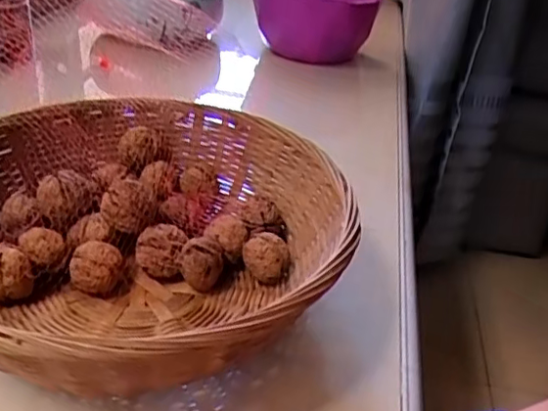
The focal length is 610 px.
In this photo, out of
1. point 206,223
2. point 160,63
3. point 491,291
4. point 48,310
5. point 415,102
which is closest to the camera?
point 48,310

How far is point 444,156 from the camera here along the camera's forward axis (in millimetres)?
1210

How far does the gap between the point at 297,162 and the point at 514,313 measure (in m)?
1.044

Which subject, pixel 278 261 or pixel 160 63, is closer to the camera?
pixel 278 261

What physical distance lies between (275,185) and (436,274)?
90.2 centimetres

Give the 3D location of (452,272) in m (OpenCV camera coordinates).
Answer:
(0.389, 0.146, 1.310)

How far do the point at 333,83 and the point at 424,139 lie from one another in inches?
11.91

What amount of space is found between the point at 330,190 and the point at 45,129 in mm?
215

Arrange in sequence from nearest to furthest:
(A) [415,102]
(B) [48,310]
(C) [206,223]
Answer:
(B) [48,310]
(C) [206,223]
(A) [415,102]

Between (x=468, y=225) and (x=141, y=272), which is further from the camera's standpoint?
(x=468, y=225)

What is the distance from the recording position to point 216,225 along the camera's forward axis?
0.419m

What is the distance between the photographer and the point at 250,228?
0.426 m

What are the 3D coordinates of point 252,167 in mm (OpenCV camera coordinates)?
(-17, -30, 484)

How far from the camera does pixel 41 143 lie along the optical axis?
453mm

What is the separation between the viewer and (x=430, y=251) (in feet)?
4.195

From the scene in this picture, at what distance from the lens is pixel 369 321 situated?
0.406 meters

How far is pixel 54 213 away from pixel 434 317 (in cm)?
96.4

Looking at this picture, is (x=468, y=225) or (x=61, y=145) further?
(x=468, y=225)

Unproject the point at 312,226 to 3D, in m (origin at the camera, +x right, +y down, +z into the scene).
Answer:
(0.027, 0.015, 0.423)

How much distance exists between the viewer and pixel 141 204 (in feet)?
1.320

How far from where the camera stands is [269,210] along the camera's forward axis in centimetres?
42.6

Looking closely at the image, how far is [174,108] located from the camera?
485 mm

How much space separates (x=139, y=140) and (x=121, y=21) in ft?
1.592
